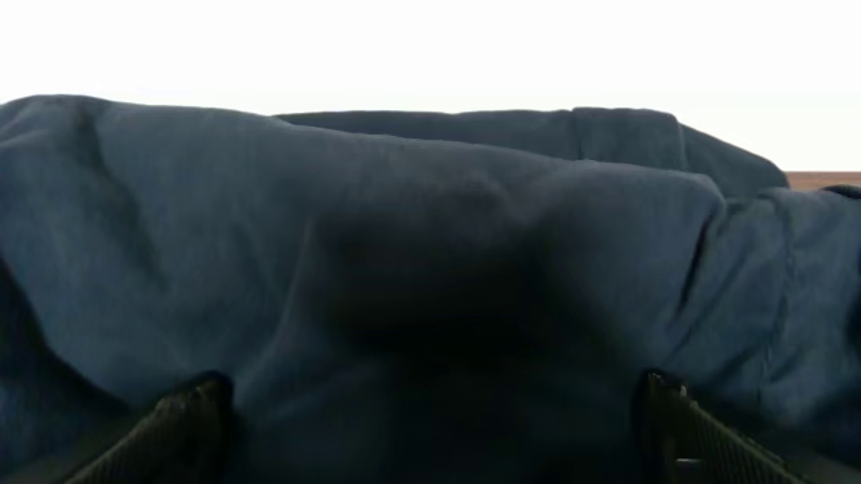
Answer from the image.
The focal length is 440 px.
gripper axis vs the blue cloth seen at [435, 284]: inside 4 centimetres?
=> Yes
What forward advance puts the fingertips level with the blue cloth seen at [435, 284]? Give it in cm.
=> About 1.5 centimetres along the axis.
